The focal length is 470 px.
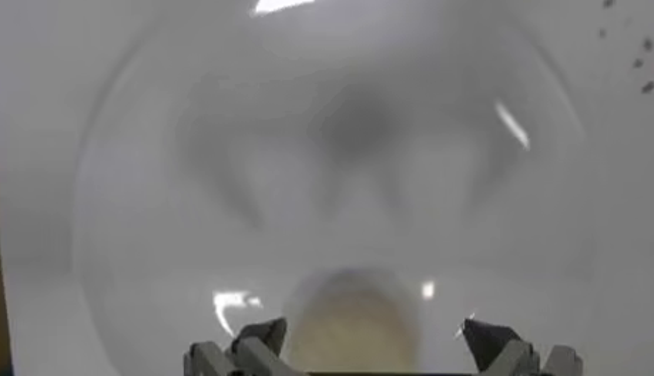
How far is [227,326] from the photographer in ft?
0.965

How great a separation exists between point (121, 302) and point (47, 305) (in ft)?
0.169

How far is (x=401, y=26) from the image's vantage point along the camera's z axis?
0.968 feet

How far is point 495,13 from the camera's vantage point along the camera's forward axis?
0.304 metres

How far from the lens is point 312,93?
29.7cm

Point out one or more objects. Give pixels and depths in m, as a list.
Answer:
- plate (322, 140): 0.298 m

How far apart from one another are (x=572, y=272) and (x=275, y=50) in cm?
24.0

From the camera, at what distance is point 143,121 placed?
11.22 inches

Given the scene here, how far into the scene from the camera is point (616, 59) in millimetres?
308

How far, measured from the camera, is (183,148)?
0.292 metres

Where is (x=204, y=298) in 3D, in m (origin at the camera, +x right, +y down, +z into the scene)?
(-0.076, 0.069, 0.293)

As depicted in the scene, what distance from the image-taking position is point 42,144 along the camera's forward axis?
297 mm

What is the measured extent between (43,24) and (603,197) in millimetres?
375

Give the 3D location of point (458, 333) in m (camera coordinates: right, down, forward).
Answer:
(0.087, 0.097, 0.299)

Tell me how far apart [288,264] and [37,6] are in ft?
0.716
